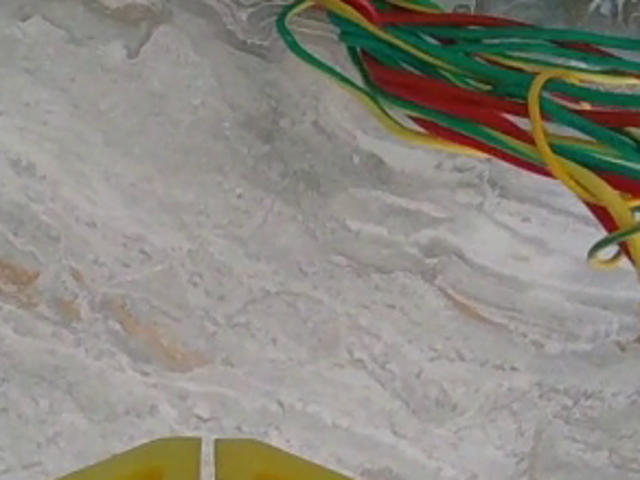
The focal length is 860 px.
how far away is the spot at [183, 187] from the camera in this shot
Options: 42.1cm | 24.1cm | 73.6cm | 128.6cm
24.1cm
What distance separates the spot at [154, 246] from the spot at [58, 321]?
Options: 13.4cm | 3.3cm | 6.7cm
3.3cm
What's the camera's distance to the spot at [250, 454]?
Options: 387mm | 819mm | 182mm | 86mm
86mm
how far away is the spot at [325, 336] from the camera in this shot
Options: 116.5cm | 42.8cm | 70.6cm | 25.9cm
25.9cm
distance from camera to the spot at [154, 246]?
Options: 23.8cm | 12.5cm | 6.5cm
23.8cm
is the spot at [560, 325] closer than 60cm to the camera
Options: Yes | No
Yes
